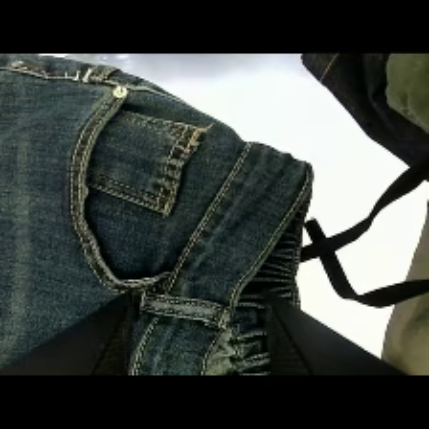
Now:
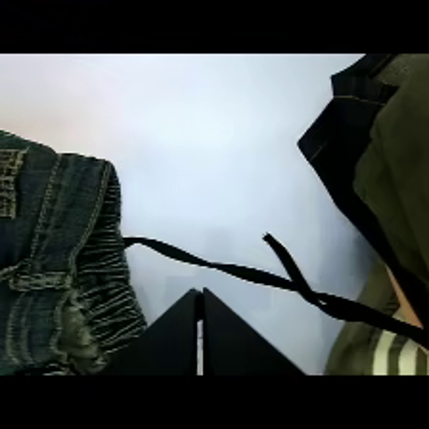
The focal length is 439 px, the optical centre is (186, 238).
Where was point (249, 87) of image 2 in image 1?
out of view
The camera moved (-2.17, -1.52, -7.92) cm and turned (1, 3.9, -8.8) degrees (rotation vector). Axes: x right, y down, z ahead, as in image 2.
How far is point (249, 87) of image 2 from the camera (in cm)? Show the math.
Same point in image 1: out of view, so can't triangulate
Depth: about 34.2 cm
